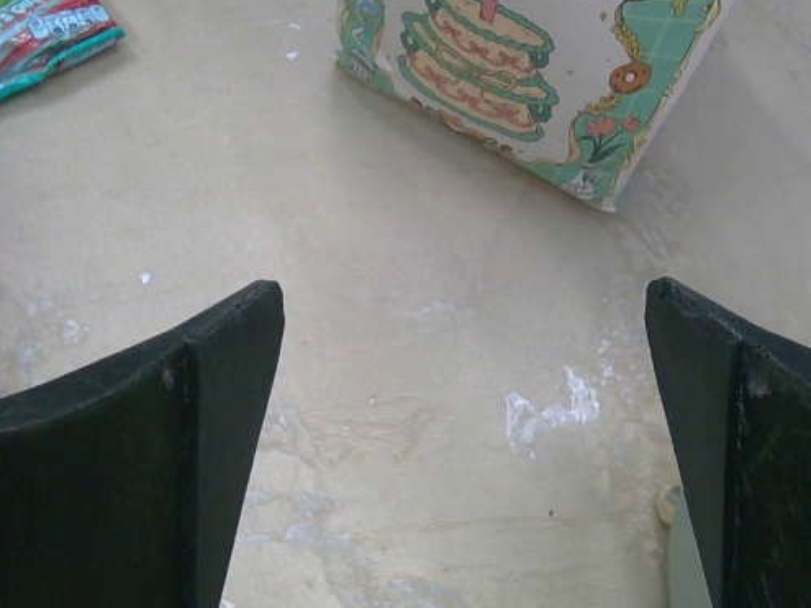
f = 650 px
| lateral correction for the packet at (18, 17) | Left. |
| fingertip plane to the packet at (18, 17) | 9 inches. |
